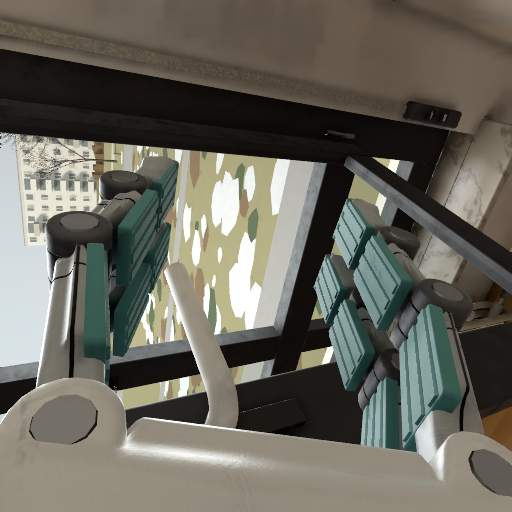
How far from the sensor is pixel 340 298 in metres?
0.149

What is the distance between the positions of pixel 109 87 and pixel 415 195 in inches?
24.78

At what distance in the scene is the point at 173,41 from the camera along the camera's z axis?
63.5cm

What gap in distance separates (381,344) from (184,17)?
0.681m

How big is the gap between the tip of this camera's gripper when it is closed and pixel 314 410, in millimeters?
179

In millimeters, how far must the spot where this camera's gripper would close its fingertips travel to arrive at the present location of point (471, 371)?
317

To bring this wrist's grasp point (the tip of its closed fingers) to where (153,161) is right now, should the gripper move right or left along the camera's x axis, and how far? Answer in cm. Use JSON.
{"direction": "left", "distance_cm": 3.7}

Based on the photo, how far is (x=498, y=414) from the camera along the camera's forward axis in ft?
5.495

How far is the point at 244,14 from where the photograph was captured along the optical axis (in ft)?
2.177

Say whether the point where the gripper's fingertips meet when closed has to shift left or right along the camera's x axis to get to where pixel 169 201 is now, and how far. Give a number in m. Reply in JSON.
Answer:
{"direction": "left", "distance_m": 0.033}

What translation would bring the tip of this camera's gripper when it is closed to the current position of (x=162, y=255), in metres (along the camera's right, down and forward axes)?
(-0.037, 0.003, 0.004)

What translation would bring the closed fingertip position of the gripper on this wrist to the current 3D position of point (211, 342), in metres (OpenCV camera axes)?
(-0.027, 0.057, 0.084)

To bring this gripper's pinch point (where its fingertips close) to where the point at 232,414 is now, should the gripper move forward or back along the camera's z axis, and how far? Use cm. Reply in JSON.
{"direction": "forward", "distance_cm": 6.0}

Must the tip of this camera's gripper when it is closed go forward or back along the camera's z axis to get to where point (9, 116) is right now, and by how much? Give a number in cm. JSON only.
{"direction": "forward", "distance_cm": 41.3}

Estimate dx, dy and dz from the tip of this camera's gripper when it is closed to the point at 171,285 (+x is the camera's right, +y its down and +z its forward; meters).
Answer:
(-0.061, 0.025, 0.126)

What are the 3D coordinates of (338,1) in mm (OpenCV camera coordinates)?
(162, -499, 726)

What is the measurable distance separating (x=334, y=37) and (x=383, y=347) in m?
0.801

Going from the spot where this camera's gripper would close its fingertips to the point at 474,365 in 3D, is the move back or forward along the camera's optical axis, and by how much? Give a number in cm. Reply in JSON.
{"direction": "forward", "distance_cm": 21.7}

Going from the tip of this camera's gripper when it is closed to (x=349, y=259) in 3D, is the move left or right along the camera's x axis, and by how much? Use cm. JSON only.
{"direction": "right", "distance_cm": 3.7}

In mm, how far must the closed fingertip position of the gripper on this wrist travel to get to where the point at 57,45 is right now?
609
